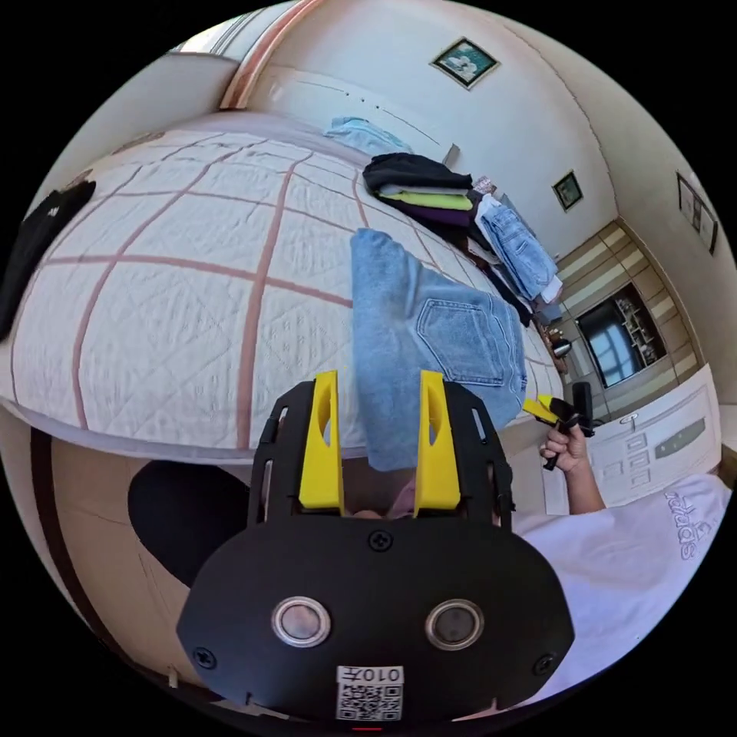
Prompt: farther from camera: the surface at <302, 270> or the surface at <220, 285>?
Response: surface at <302, 270>

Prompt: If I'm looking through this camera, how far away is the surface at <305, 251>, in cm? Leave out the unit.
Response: 29.2

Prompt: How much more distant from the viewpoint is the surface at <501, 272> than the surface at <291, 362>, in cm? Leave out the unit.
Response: 59.7

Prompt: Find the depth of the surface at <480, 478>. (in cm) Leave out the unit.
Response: 6.7

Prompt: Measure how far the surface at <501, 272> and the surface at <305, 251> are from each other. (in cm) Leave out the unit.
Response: 92.6

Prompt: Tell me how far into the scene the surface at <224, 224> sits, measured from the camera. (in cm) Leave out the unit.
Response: 23.4

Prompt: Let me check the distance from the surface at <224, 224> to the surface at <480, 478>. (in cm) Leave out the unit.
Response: 41.1

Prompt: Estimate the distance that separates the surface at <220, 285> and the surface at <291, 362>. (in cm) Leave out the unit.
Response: 12.6

